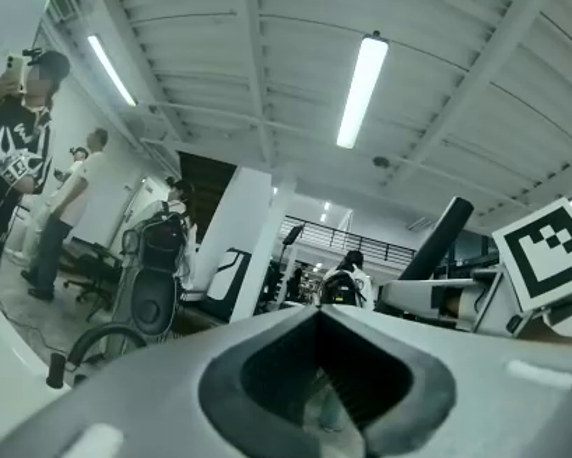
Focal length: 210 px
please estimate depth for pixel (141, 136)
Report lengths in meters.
3.43 meters.
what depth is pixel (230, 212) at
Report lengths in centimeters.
327 centimeters.
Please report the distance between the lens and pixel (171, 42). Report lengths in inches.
64 inches.
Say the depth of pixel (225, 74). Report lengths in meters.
1.92 meters.
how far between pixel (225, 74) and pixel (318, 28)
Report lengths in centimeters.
117 centimeters.
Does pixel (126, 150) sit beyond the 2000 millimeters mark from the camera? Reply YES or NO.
YES.
